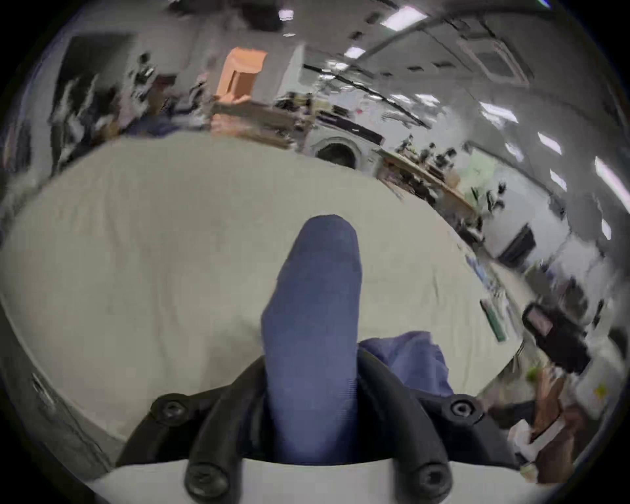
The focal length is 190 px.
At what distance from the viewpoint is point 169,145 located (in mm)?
515

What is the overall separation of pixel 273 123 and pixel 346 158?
2.169ft

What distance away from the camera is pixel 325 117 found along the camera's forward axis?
112.2cm

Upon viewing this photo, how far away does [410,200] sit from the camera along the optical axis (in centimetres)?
99.3

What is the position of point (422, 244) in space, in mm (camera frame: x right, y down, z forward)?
(371, -29, 583)

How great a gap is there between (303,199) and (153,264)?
399 millimetres

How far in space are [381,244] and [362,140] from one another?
1.166 m

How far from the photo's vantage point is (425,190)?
145.73 inches

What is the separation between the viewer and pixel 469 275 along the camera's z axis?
57.5 cm

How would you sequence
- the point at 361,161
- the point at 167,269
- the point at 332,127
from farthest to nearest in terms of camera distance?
1. the point at 361,161
2. the point at 332,127
3. the point at 167,269

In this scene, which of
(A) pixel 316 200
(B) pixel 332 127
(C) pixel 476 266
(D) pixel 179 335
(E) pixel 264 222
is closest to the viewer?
(D) pixel 179 335

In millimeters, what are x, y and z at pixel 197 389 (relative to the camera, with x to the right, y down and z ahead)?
(-124, 143, 135)

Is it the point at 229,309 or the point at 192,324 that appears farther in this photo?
the point at 229,309

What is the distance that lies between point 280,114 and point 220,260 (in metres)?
1.360

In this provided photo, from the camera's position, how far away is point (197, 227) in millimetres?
293

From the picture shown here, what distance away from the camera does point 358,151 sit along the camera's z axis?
1323 mm

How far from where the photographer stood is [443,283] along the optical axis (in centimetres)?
45.3

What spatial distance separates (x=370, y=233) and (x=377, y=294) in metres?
0.212

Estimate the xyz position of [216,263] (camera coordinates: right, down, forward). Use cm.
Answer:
(-15.0, 1.7, 25.8)

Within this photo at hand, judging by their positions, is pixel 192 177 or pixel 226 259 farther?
pixel 192 177

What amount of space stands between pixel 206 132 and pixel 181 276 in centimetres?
97.2

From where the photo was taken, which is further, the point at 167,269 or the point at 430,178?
the point at 430,178

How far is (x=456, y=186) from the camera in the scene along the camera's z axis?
2020mm
